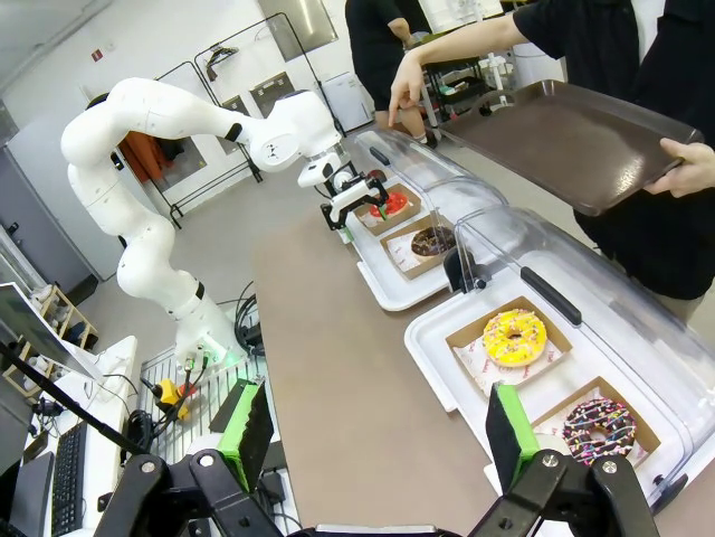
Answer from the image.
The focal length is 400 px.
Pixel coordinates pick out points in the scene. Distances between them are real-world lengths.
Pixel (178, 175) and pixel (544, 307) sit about 160.5 inches from each other.
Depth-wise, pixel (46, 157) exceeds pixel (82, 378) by 76.6 inches.
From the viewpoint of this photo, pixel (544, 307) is 23.0 inches away.
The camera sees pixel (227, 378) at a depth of 38.6 inches.
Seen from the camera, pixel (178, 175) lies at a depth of 151.8 inches.
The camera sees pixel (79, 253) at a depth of 143.2 inches.
